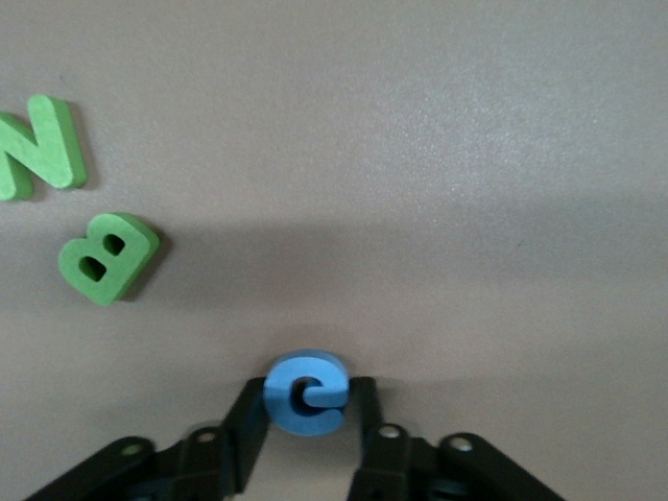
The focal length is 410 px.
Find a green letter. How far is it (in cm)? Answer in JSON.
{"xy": [100, 265], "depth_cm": 14.8}
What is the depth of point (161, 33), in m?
0.14
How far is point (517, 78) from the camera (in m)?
0.14
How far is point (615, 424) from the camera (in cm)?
15.9
